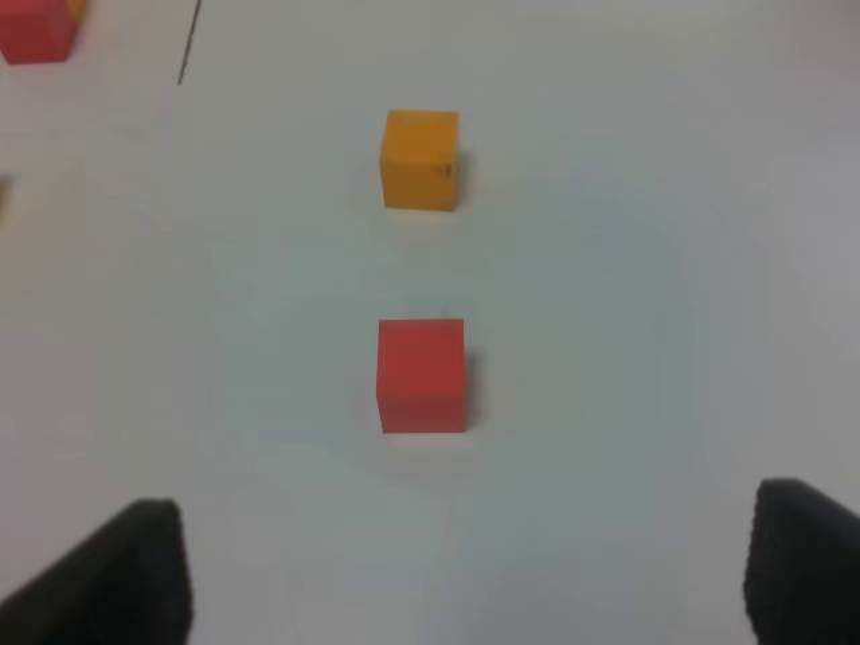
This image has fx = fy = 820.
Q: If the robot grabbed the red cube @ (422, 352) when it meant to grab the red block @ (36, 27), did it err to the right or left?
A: right
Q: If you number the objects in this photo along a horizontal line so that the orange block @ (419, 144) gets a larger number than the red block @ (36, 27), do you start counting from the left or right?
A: left
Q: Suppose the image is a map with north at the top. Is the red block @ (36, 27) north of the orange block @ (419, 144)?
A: yes
